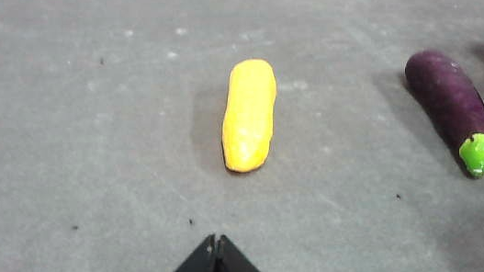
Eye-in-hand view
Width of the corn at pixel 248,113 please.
Looks like 3.7 cm.
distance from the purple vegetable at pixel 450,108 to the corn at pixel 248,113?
Estimated: 17.1 cm.
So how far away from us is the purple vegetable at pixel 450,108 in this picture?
Estimated at 34.3 cm.
